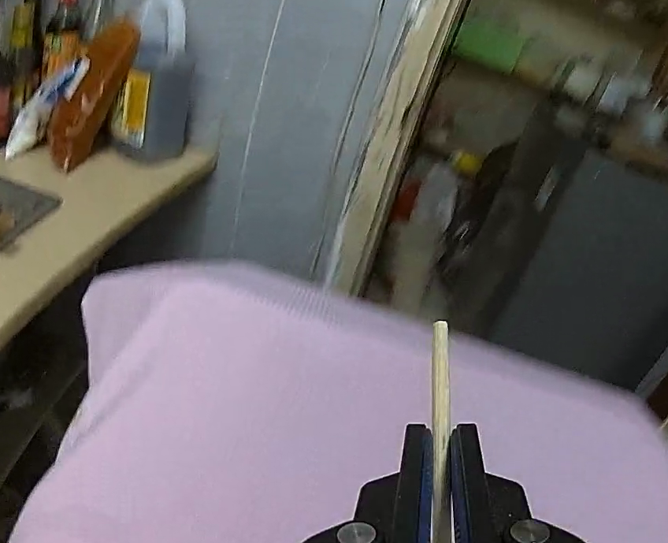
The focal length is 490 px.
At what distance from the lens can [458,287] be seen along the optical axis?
1.692 metres

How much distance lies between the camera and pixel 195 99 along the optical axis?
0.654 meters

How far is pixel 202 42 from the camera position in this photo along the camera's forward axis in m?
0.610

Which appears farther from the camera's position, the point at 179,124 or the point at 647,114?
the point at 647,114

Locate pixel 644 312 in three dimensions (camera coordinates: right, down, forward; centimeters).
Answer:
(76.7, 9.2, 102.5)

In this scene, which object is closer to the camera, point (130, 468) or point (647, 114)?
point (130, 468)

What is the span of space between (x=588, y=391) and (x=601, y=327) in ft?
2.539

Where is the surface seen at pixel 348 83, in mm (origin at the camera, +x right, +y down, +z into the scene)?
(10, -244, 597)

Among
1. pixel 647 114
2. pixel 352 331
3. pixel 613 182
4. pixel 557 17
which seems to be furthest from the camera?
pixel 557 17

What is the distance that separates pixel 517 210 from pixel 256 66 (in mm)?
850

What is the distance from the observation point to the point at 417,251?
1.663 meters

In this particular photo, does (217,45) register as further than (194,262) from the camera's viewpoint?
No

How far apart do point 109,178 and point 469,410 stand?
502mm

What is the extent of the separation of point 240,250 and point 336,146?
0.231 metres

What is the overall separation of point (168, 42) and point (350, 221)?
1.191 feet

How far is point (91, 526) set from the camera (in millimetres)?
238

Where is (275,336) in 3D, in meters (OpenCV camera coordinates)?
(-0.045, 0.049, 0.367)

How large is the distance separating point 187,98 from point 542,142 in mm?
920

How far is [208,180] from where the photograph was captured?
2.339 ft

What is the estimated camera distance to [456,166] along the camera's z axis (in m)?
1.717

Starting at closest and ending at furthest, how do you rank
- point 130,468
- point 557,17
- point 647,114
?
point 130,468
point 647,114
point 557,17

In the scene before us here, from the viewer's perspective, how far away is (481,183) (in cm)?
164.2

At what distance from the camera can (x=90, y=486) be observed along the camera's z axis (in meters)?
0.257
